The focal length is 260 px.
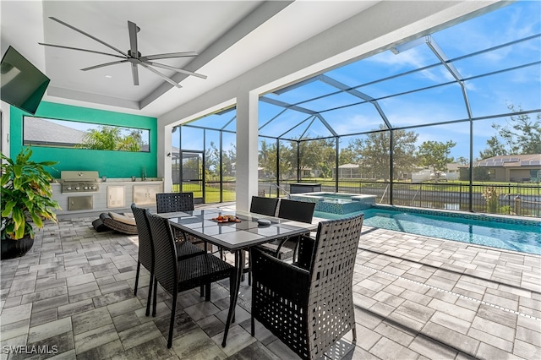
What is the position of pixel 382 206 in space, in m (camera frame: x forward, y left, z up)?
(8.28, -3.62, -0.86)

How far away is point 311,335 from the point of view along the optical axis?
55.0 inches

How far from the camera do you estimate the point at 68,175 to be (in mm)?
6547

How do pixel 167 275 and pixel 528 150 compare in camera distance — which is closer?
pixel 167 275

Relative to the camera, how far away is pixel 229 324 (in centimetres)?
177

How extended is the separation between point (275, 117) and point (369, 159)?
369 centimetres

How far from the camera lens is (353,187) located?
945 cm

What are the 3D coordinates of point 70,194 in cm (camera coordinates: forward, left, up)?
(650, 508, -38)

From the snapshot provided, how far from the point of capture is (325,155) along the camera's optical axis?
33.1 feet

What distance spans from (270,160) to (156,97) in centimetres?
484

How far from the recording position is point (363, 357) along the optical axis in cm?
162

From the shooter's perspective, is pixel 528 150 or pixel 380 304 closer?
pixel 380 304

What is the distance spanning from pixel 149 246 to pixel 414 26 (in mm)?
3388

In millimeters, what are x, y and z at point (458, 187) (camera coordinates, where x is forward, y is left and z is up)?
(7332, -5386, -206)

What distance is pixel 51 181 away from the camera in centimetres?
642

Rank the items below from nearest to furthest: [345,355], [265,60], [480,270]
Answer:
[345,355] → [480,270] → [265,60]

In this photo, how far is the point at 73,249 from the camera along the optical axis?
3.95 metres

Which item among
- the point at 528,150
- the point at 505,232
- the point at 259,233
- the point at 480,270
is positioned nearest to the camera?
the point at 259,233

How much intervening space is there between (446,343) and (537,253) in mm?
3257

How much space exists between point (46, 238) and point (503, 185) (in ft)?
34.2

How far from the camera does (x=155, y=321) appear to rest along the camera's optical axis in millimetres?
2008

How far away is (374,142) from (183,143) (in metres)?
6.60

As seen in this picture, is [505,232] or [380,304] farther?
[505,232]
